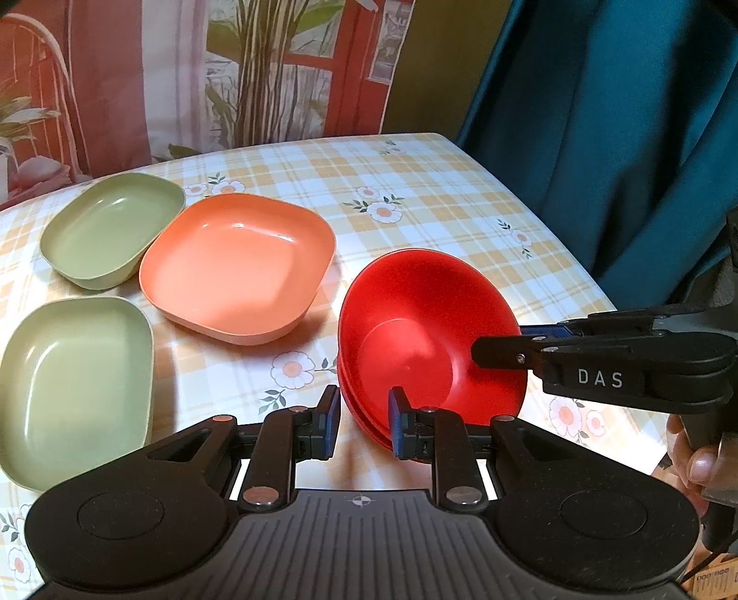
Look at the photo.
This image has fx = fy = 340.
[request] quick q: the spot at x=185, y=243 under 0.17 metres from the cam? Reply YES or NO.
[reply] NO
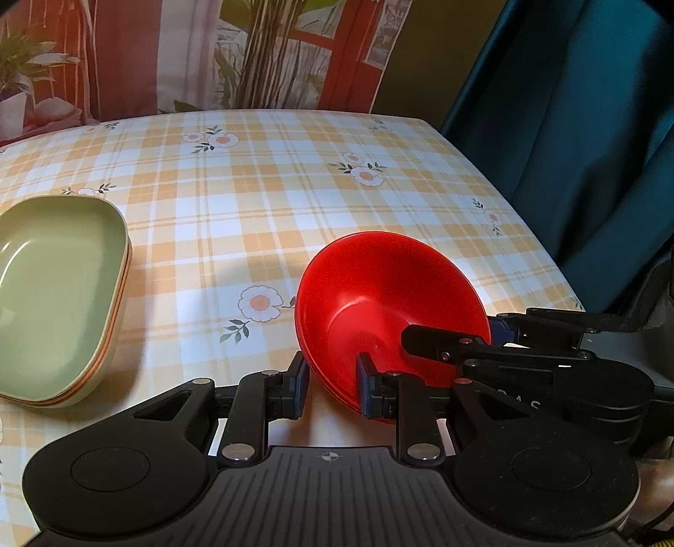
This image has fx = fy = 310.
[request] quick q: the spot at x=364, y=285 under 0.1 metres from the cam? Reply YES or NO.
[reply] NO
